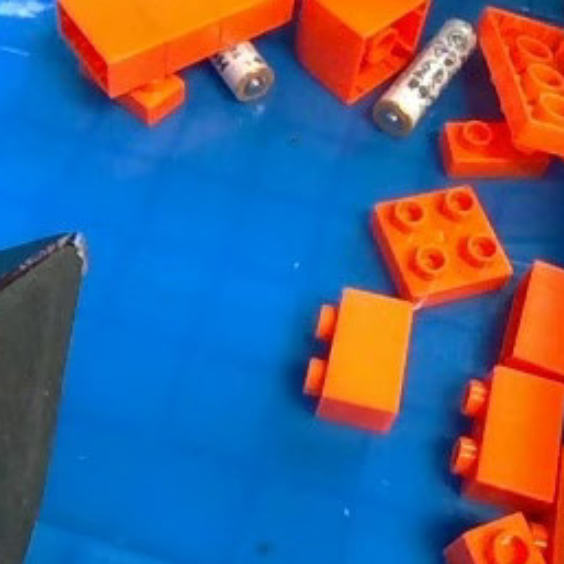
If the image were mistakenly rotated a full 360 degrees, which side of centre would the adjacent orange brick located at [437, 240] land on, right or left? right
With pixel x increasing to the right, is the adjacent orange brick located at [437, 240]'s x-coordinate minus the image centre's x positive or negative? positive
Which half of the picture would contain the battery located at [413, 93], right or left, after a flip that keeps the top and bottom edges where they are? left
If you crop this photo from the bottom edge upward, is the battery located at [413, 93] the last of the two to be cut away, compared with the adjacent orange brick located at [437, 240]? yes
